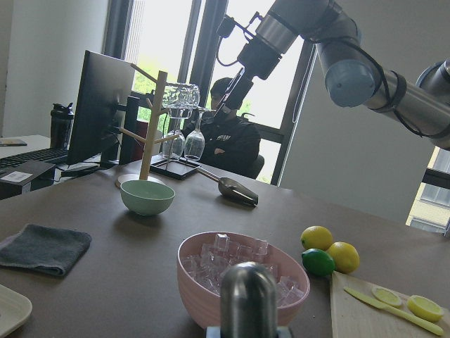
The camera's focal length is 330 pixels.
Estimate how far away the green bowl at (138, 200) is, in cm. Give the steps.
True size ≈ 11.9 cm
Edge pixels: (121, 197), (174, 197)
Size in pixels = 174 - 121 = 53 px
Depth = focal length * true size / size in pixels = 330 * 11.9 / 53 = 74.1 cm
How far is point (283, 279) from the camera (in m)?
0.51
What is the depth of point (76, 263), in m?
0.55
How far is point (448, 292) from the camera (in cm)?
77.8
